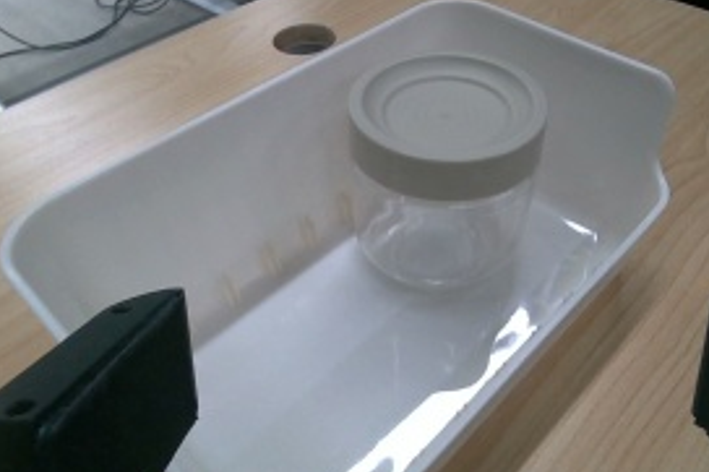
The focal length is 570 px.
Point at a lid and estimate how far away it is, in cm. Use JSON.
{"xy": [447, 108], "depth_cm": 22.9}
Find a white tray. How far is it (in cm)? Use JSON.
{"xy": [355, 368], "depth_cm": 24.8}
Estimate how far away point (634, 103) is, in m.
0.24
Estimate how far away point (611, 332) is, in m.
0.26
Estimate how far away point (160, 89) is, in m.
0.40
